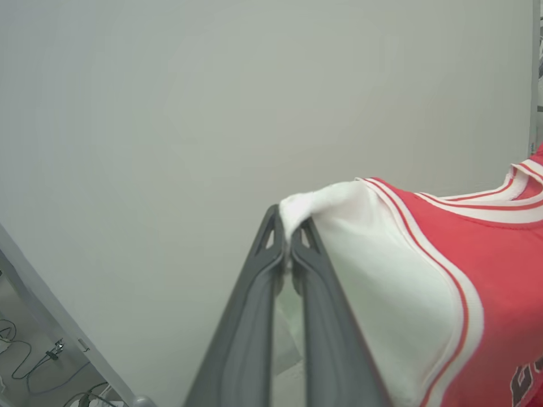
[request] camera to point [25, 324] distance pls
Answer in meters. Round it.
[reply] The camera is 1.47m from point [25, 324].
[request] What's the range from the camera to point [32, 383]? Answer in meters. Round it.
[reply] Maybe 1.08m.
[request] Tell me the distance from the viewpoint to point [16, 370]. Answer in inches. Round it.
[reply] Around 46in.
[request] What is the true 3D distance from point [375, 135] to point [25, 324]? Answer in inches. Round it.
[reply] Straight line: 77in.
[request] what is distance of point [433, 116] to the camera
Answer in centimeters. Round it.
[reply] Point [433, 116] sits about 56cm away.
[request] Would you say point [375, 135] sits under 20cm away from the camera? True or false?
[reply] false
